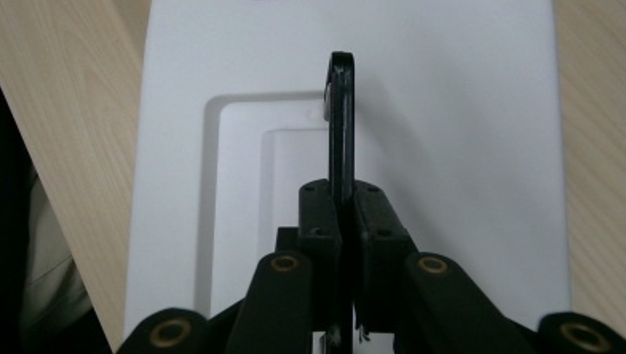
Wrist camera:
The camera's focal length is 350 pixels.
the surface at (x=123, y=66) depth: 272 millimetres
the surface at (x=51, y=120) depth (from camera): 268 millimetres
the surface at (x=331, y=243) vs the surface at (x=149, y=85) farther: the surface at (x=149, y=85)
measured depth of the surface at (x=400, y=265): 73 millimetres
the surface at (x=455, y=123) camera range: 121 millimetres
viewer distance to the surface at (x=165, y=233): 133 millimetres
